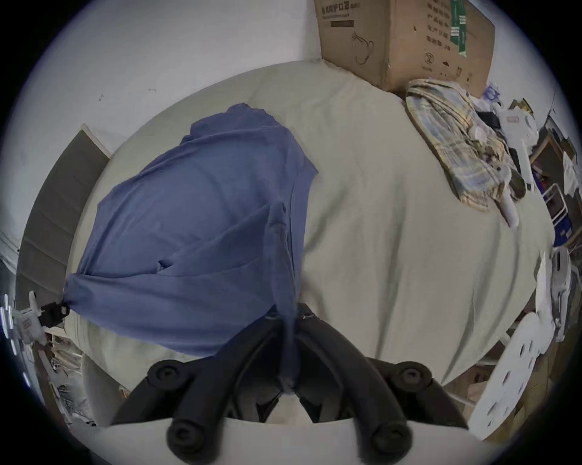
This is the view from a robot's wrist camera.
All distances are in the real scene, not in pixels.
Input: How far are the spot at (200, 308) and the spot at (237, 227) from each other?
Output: 10.2 cm
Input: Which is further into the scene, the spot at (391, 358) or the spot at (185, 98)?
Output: the spot at (185, 98)
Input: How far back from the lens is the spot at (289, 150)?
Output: 23.2 cm
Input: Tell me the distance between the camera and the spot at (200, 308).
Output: 15.9 cm
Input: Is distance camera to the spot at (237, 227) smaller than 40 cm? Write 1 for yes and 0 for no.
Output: 1
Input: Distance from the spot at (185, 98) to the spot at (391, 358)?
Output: 118.2 cm
